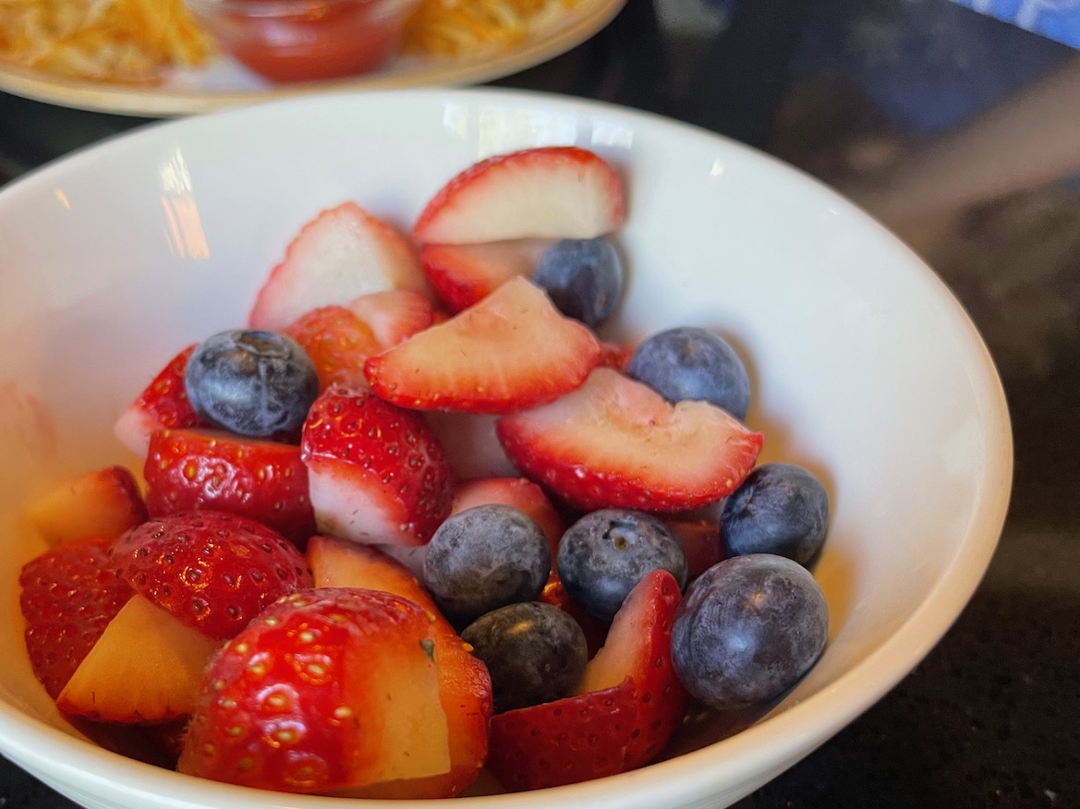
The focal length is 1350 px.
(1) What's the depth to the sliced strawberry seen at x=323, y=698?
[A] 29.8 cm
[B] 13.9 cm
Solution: B
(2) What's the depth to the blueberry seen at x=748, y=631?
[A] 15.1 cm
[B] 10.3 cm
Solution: A
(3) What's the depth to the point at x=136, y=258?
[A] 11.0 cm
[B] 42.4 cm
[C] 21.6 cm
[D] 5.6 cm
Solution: C
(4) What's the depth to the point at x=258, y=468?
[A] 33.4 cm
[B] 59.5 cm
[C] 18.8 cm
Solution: C
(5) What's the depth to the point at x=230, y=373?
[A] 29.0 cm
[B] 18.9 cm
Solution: B
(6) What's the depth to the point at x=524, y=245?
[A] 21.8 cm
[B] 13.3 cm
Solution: A
